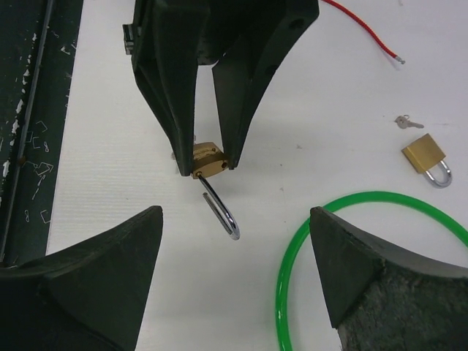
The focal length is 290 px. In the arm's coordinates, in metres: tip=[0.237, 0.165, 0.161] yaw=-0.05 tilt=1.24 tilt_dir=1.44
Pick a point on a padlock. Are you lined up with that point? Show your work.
Padlock: pixel (423, 153)
Spot straight below the gripper: (204, 248)
Error right in the picture ≈ 0.280 m
Error up in the picture ≈ 0.125 m
Picture right, in the arm's axes = (cos(yaw), sin(yaw)) = (cos(-0.05), sin(-0.05)) = (0.999, -0.050)
Picture up, in the arm's axes = (-sin(yaw), cos(yaw)) = (0.050, 0.999)
Move = error right × picture right + error up × picture up = 0.280 × (0.999, -0.050) + 0.125 × (0.050, 0.999) = (0.286, 0.111) m
New position = tip + move = (0.237, 0.165) + (0.286, 0.111) = (0.523, 0.276) m
Distance to move = √(0.286² + 0.111²) = 0.307 m
Lined up (within 0.02 m)? 0.307 ≥ 0.02, so no
